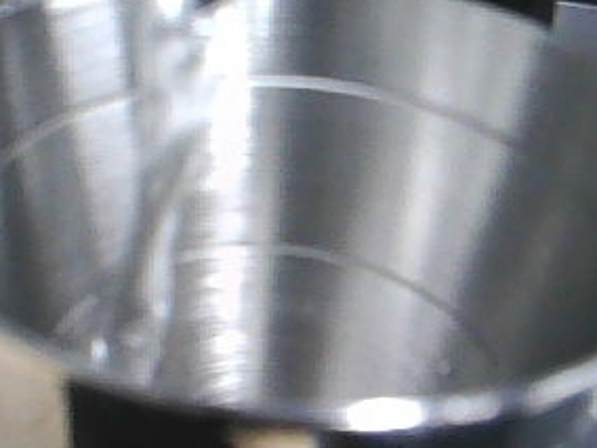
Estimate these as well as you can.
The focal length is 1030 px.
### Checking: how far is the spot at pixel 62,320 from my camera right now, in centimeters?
About 10.9 cm.

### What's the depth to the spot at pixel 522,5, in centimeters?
Maybe 11.9 cm.

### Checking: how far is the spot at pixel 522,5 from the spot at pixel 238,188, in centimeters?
approx 3.8 cm

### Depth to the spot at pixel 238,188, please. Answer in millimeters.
It's about 118 mm away.

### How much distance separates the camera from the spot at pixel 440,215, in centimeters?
Roughly 11.2 cm.

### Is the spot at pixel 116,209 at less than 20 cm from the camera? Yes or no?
yes

